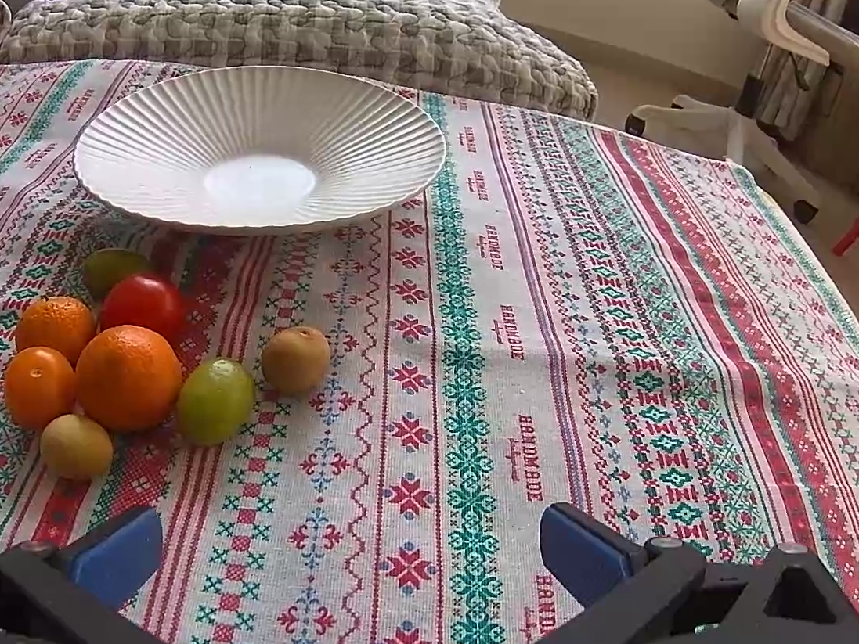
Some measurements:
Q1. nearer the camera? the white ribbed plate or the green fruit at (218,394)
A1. The green fruit

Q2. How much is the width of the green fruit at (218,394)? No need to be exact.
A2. 33 mm

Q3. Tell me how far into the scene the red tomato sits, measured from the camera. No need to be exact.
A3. 227 mm

